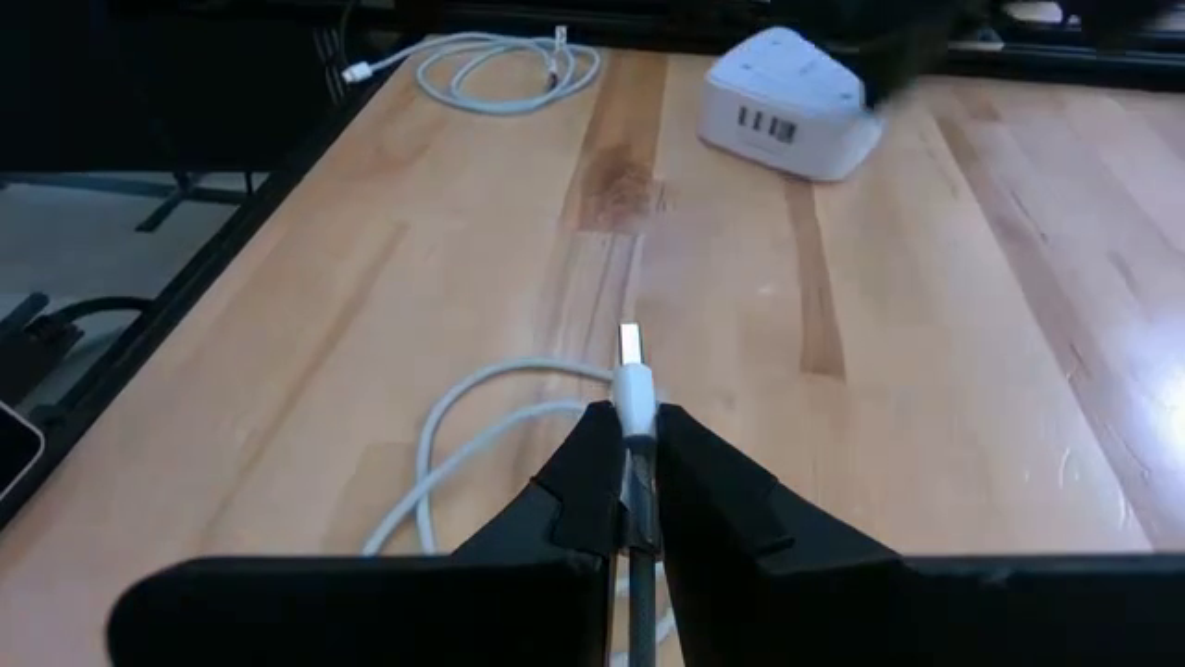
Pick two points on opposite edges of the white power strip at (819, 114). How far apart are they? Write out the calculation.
Actual span ≈ 10.6 cm
Endpoints: (711, 70), (878, 139)
Apparent span = √((878 - 711)² + (139 - 70)²) = 181 px
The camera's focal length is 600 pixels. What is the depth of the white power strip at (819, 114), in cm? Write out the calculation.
Distance from the camera = focal length × actual span / apparent span = 600 × 10.6 / 181 = 35.1 cm
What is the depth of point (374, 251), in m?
0.304
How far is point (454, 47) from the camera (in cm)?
47.0
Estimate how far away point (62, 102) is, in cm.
162.9
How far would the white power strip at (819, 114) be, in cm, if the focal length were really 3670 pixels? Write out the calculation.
Distance from the camera = focal length × actual span / apparent span = 3670 × 10.6 / 181 = 214.9 cm
